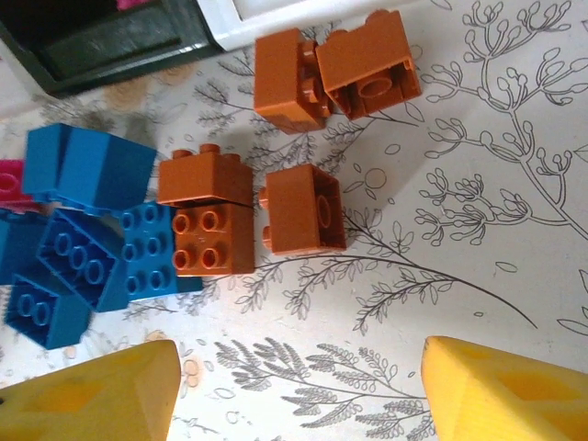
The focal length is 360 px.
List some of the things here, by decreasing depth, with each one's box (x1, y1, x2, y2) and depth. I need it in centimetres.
1. pink toy brick: [0, 160, 40, 213], 23.2 cm
2. blue toy brick: [0, 209, 47, 285], 21.6 cm
3. blue toy brick: [6, 263, 91, 349], 20.6 cm
4. blue toy brick: [22, 124, 73, 203], 20.1 cm
5. blue toy brick: [37, 209, 129, 312], 19.9 cm
6. dark green plastic bin: [0, 0, 223, 97], 18.0 cm
7. blue toy brick: [58, 128, 156, 217], 18.0 cm
8. blue toy brick: [120, 202, 202, 300], 17.1 cm
9. orange toy brick: [173, 203, 254, 277], 15.9 cm
10. orange toy brick: [157, 143, 253, 208], 15.3 cm
11. orange toy brick: [254, 28, 332, 134], 13.6 cm
12. orange toy brick: [259, 164, 346, 254], 12.9 cm
13. orange toy brick: [316, 10, 421, 120], 12.4 cm

